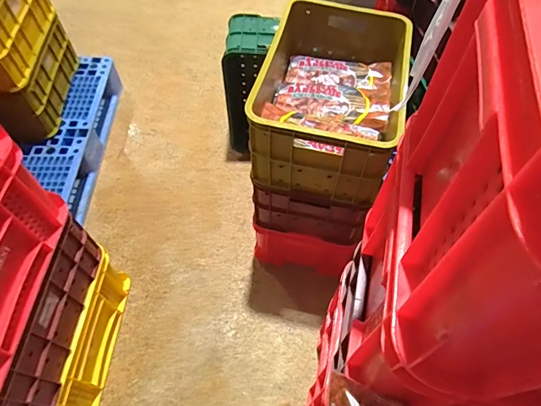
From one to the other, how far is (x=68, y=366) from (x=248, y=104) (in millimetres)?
823

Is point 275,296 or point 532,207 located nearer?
point 532,207

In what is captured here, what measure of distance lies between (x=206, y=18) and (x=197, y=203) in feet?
4.00

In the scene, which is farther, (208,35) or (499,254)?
(208,35)

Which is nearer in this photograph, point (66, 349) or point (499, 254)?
point (499, 254)

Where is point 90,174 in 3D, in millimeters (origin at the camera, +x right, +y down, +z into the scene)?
(-739, -118, 1660)

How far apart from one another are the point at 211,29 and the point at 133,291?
1.52m

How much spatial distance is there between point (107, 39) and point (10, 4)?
2.504 ft

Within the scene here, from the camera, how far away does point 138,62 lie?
2.03 meters

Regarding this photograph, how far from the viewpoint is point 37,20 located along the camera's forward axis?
1.52m

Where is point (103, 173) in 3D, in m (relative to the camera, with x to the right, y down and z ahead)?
(-0.694, -0.125, 1.682)

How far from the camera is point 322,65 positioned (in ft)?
3.79

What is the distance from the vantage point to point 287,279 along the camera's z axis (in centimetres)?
138.9

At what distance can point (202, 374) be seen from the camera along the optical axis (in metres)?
1.27

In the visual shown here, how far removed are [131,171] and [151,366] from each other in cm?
81.1

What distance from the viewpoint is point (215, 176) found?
167.4cm

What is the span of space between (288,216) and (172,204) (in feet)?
2.08

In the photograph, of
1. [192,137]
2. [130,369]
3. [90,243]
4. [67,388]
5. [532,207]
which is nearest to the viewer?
[532,207]

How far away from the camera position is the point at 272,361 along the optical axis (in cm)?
128.2

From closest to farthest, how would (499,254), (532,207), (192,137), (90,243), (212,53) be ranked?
(532,207) < (499,254) < (90,243) < (192,137) < (212,53)

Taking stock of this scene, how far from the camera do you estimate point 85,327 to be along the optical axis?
112.5 centimetres

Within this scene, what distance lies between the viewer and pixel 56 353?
3.311 ft

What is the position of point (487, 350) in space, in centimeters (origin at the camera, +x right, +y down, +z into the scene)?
(16.5, 11.2, 28.2)
